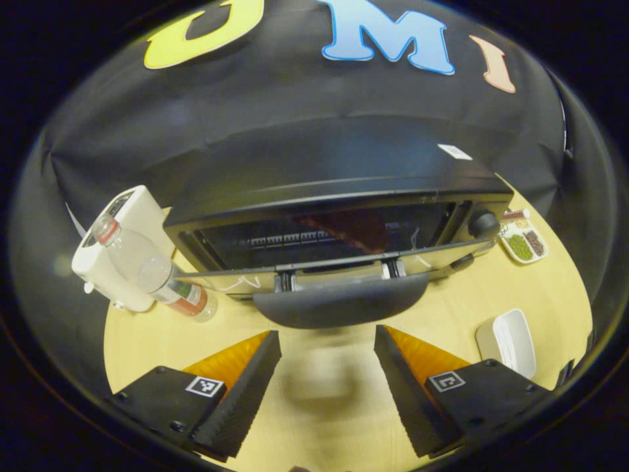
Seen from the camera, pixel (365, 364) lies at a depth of 19.4 centimeters.
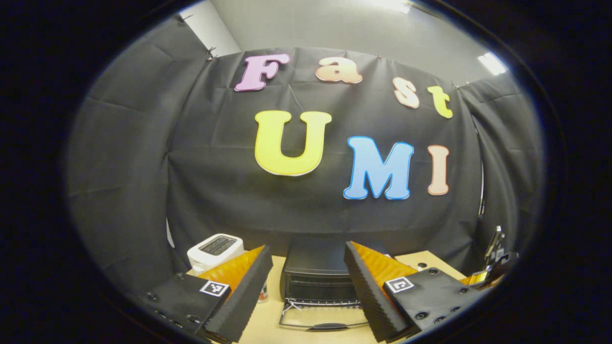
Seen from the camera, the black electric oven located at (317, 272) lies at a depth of 33.2 centimeters.
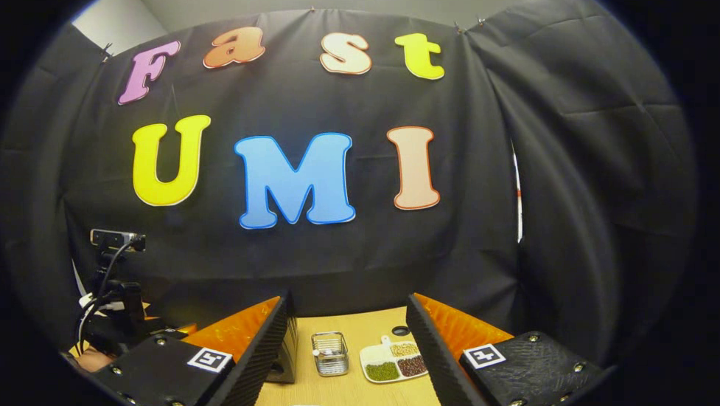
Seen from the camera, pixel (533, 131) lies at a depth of 58.9 centimeters.
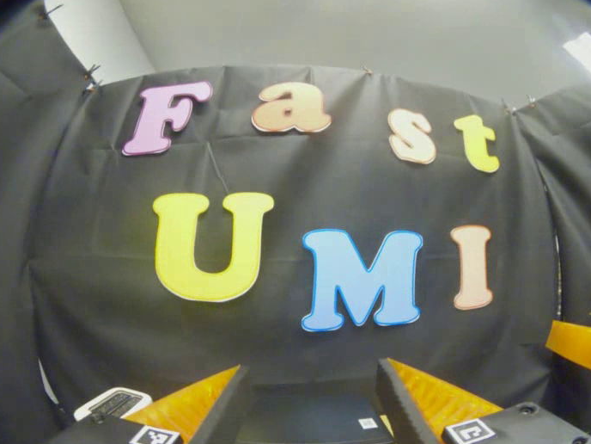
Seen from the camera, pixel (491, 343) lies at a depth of 71.6 centimeters.
